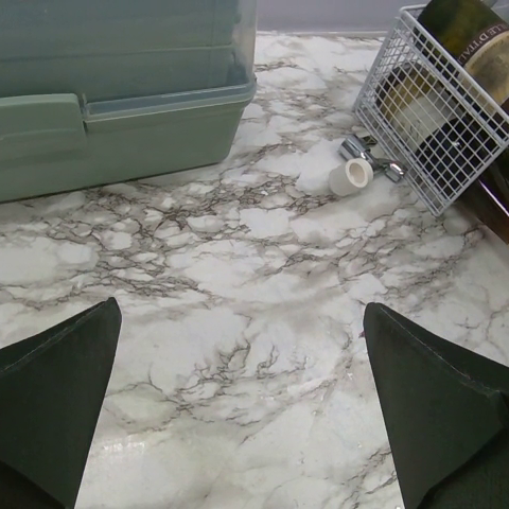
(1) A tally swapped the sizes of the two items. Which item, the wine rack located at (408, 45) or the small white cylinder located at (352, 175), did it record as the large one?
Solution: the small white cylinder
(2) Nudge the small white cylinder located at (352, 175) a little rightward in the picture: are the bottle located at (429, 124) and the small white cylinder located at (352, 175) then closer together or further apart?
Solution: closer together
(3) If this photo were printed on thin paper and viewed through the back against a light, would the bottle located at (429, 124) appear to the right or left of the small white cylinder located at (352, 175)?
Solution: left
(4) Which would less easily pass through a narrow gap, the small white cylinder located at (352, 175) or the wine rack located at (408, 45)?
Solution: the wine rack
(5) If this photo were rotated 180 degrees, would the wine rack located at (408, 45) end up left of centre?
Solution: yes
